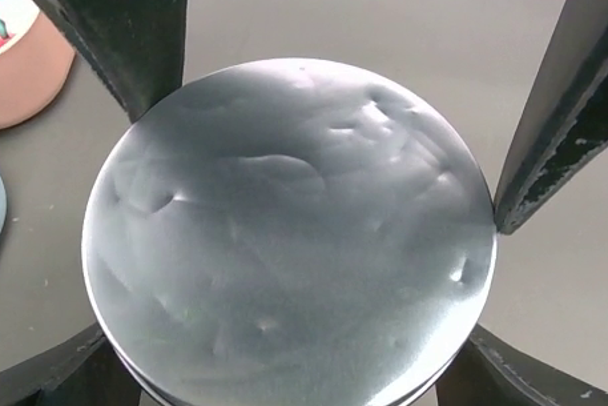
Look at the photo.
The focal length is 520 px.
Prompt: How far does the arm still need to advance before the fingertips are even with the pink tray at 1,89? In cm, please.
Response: 11.0

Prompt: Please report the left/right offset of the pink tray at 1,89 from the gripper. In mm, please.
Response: 123 to the left

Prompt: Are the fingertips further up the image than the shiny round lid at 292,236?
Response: no

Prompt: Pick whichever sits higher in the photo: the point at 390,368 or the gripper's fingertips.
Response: the gripper's fingertips

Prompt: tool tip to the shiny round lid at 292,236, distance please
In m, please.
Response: 0.053

